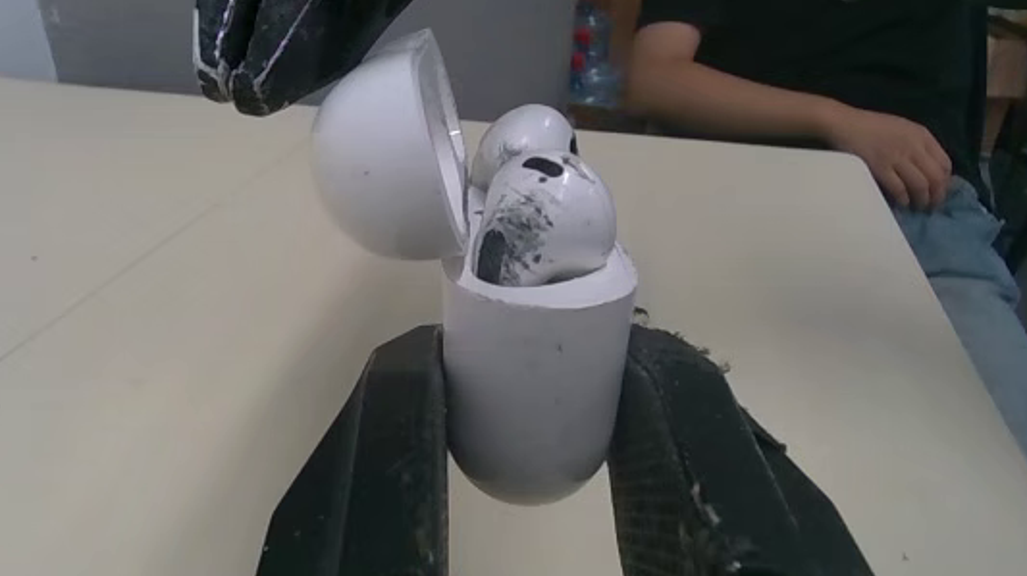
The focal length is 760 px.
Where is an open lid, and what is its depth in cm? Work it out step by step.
Location: (388, 153)
Edges: (367, 59), (410, 259)
Apparent size = √((410 − 367)² + (259 − 59)²) = 205 px
True size ≈ 2.0 cm
Distance = focal length × true size / apparent size = 760 × 2.0 / 205 = 7.4 cm
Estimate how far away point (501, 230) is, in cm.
7.6
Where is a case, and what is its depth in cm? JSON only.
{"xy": [536, 386], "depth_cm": 7.5}
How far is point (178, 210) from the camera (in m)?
0.43
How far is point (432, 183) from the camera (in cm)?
7.3
